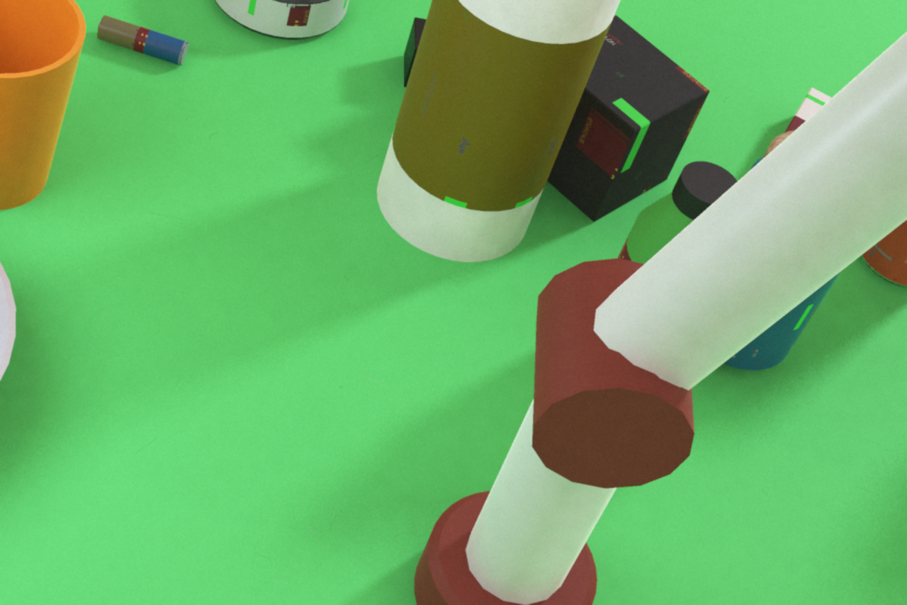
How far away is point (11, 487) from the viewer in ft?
2.233

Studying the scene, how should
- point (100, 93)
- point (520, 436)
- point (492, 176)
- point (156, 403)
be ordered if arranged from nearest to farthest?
point (520, 436) → point (156, 403) → point (492, 176) → point (100, 93)

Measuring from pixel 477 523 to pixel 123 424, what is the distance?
6.99 inches

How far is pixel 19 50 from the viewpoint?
0.782 meters

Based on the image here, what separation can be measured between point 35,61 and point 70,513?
0.243 meters

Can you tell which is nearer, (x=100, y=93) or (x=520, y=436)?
(x=520, y=436)

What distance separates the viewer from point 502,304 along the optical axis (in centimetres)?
82.9

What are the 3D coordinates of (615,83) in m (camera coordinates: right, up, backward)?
(0.090, 0.122, -0.861)

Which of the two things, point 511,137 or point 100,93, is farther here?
point 100,93

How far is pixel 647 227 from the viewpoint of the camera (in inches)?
29.71

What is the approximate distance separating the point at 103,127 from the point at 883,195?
19.32 inches

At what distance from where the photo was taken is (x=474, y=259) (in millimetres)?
843

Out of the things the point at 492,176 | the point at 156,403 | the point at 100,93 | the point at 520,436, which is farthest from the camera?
the point at 100,93

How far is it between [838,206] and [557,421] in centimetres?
13.1

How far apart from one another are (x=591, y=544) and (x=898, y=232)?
29.2cm

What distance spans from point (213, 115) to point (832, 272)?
45.3 centimetres

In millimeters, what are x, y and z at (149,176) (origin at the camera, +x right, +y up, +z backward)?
(-163, 67, -826)

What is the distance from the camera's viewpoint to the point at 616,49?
88.2 cm

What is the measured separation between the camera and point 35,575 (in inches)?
25.80

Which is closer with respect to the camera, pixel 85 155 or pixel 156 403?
pixel 156 403

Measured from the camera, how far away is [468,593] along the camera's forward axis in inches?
26.04

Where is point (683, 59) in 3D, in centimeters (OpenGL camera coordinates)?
(15.2, 16.1, -101.8)

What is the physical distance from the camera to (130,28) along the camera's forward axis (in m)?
0.880
